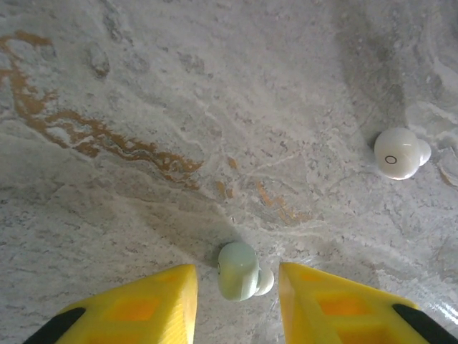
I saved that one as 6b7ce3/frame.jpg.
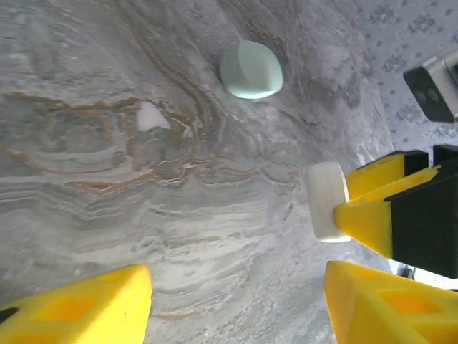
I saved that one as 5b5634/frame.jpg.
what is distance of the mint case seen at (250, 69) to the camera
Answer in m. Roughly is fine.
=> ~0.21 m.
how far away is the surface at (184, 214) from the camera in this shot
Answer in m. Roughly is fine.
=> ~0.17 m.
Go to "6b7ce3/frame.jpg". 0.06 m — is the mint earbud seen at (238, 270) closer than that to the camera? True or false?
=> False.
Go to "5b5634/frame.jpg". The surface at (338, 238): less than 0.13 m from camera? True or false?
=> False.
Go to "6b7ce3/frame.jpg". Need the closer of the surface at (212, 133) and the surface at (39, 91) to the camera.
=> The surface at (39, 91).
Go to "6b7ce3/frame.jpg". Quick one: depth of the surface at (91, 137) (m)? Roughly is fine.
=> ~0.07 m.
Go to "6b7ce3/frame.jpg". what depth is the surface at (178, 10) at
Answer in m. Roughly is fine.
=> ~0.07 m.
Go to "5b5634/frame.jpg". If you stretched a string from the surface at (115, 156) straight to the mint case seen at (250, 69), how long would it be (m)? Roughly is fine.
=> ~0.12 m.
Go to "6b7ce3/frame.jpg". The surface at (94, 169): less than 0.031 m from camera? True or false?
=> False.
